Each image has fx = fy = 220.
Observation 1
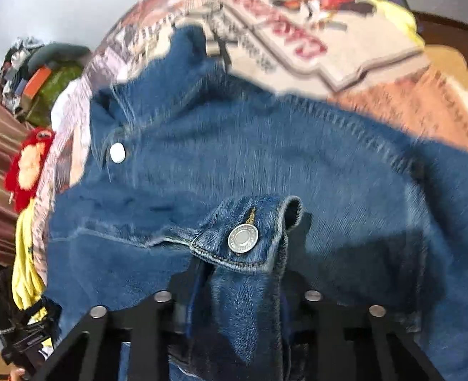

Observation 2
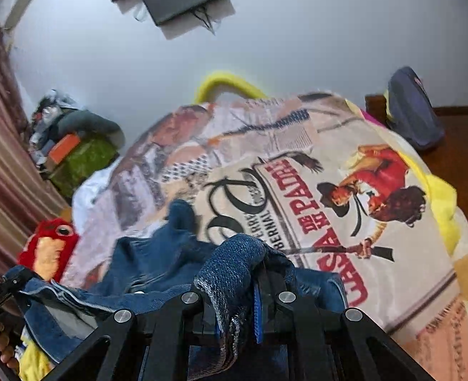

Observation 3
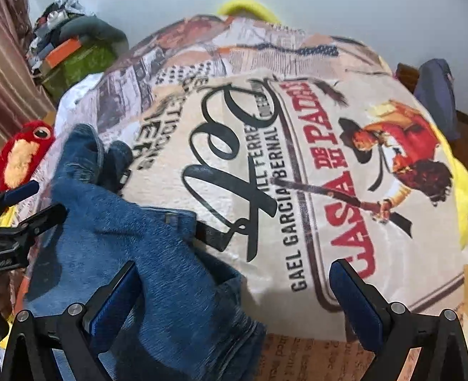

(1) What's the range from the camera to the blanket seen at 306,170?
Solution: 19.2 cm
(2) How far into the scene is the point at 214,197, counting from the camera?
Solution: 18.9 cm
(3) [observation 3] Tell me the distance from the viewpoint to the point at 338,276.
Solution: 9.3 cm
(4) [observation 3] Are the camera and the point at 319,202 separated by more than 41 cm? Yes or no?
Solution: no
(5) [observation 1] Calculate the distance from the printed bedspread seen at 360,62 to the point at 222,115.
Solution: 14.8 cm
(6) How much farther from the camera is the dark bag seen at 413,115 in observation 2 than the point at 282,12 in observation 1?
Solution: 61.9 cm
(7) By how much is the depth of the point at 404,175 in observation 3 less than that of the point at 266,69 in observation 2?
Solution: 93.7 cm
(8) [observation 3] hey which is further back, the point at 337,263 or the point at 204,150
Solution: the point at 204,150
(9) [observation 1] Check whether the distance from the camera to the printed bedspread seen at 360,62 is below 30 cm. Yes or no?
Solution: yes
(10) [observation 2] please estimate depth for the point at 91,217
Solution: 53.5 cm
